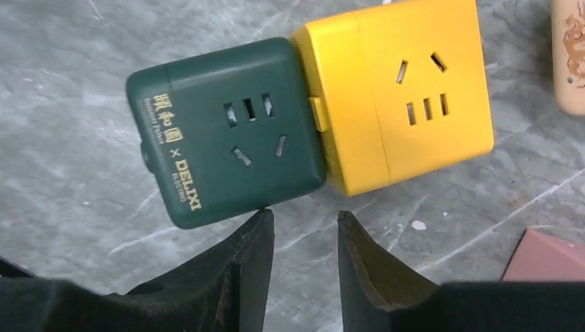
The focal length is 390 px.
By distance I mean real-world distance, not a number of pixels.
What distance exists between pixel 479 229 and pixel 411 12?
136 mm

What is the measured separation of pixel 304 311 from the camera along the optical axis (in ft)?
0.701

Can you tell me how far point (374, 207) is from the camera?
0.661 feet

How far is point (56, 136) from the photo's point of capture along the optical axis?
0.188 metres

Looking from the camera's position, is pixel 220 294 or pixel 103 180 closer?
pixel 220 294

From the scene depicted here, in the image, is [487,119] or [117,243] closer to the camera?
[487,119]

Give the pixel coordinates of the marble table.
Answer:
(42, 37)

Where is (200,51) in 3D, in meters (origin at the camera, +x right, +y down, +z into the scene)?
(-0.042, -0.053, 0.181)

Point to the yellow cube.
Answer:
(407, 90)

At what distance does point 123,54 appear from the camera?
181 mm

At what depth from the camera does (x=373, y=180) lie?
13.1 centimetres

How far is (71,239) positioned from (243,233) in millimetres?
128

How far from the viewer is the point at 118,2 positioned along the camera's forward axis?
0.175 metres

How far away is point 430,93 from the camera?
127 mm

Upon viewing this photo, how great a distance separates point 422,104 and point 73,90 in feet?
0.508

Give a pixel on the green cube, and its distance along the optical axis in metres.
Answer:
[227,139], 0.132 metres

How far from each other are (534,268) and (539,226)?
0.096 feet

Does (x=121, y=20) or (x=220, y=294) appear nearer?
(x=220, y=294)

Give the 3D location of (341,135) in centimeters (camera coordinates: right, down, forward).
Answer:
(1.6, -1.0, 12.7)

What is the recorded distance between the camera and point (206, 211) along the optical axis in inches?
5.32
